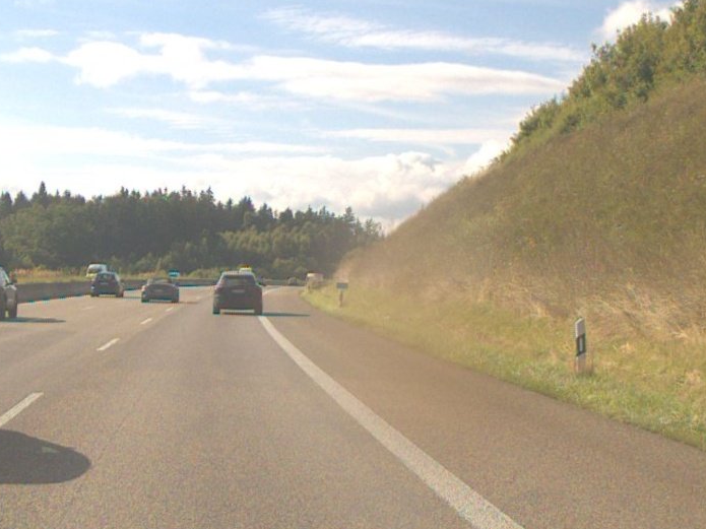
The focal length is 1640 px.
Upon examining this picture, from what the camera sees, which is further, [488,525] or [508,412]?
[508,412]

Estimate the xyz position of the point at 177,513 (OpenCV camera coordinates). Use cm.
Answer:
(-114, 155, 1060)

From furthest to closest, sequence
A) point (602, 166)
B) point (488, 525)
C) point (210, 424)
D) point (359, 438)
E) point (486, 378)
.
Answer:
point (602, 166) > point (486, 378) > point (210, 424) > point (359, 438) > point (488, 525)

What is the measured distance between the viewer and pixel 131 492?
453 inches

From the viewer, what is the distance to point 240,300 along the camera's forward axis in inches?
2466

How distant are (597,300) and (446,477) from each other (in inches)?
895

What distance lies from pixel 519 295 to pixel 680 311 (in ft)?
45.6

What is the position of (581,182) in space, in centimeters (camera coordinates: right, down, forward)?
(873, -303, 6402)

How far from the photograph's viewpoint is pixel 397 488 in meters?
12.0

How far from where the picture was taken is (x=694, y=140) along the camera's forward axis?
52823mm

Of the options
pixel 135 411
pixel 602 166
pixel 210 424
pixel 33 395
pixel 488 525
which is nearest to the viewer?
pixel 488 525

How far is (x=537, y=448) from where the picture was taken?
594 inches

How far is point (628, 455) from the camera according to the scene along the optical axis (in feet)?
48.2

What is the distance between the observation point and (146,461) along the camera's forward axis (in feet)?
44.7

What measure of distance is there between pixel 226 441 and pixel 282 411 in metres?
3.58

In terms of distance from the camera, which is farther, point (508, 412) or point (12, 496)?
point (508, 412)

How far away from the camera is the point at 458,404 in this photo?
65.5 ft

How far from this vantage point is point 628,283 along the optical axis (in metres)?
33.2

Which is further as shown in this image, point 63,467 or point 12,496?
point 63,467

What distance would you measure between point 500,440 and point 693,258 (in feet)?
50.4

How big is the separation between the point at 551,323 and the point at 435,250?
34618 millimetres

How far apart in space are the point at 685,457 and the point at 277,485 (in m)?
4.17

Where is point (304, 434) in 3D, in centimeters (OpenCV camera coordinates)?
(-49, 158, 1605)
